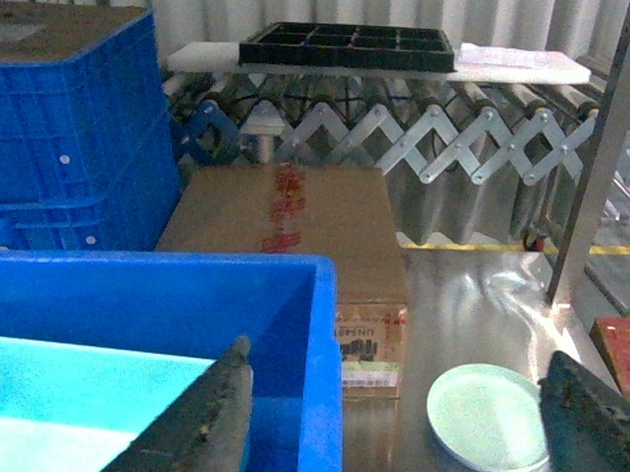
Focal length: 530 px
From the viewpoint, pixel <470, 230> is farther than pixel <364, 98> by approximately 58 cm.
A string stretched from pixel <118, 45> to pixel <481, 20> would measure 111 cm.
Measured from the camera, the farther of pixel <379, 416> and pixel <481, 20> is pixel <481, 20>.
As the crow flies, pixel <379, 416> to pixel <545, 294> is 43 cm.
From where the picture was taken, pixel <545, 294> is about 96 cm away.
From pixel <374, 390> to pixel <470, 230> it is 107 cm.
